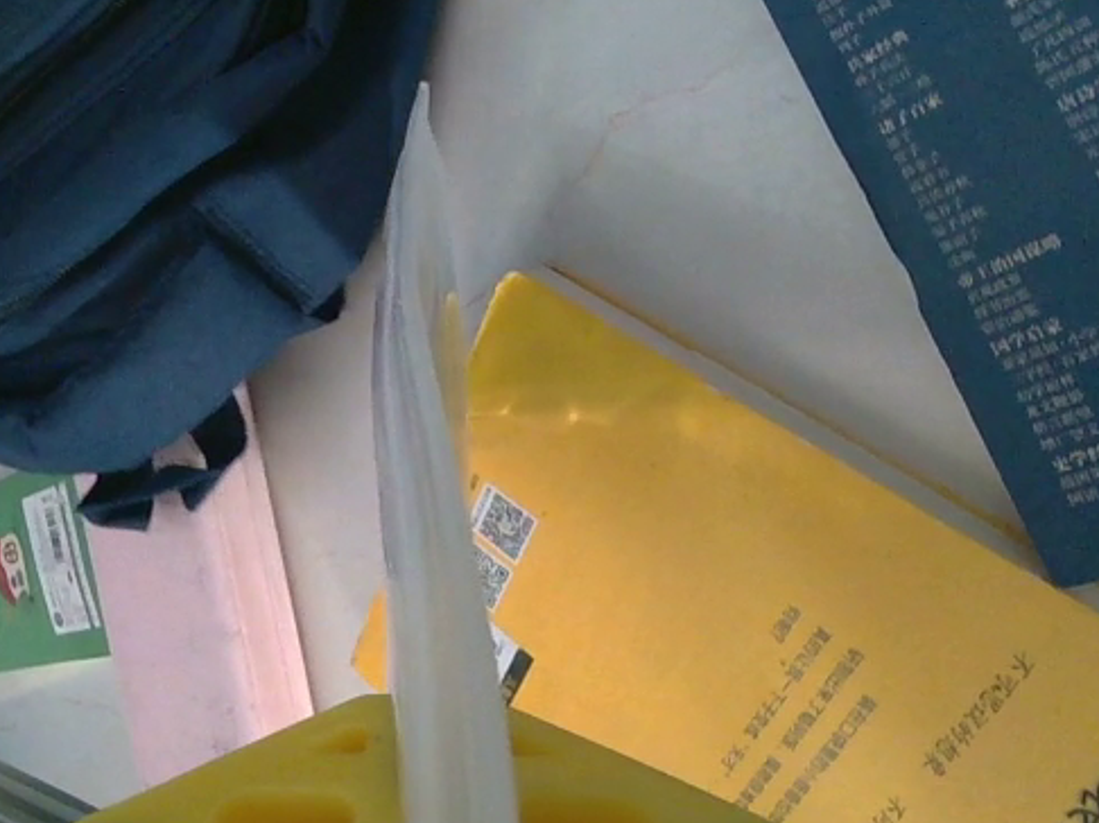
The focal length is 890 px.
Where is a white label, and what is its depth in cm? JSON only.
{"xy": [73, 613], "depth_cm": 39.2}
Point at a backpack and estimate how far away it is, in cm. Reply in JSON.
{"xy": [98, 116], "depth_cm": 23.0}
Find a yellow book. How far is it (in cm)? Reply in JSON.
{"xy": [722, 604], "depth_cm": 20.0}
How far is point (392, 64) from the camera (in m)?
0.24
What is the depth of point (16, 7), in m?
0.23
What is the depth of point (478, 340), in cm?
23.1
